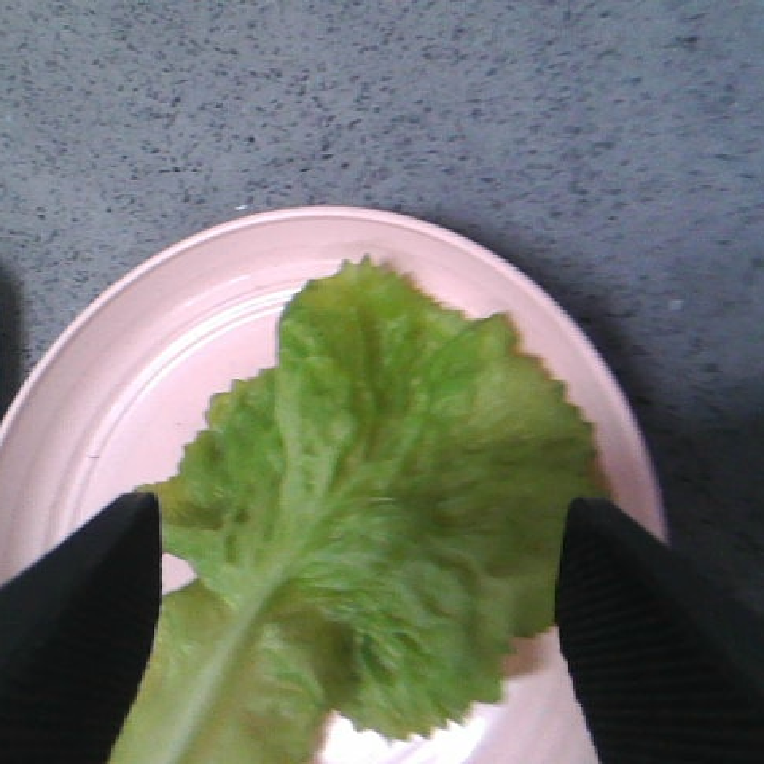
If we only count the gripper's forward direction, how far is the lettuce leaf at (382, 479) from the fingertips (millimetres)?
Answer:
Approx. 82 mm.
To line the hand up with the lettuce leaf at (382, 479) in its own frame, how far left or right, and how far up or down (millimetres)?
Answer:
5 mm to the right, then 34 mm down.
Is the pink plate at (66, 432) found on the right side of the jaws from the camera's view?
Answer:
no
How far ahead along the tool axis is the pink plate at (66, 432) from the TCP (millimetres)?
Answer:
122 mm.
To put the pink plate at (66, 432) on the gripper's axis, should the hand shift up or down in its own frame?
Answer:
Down.
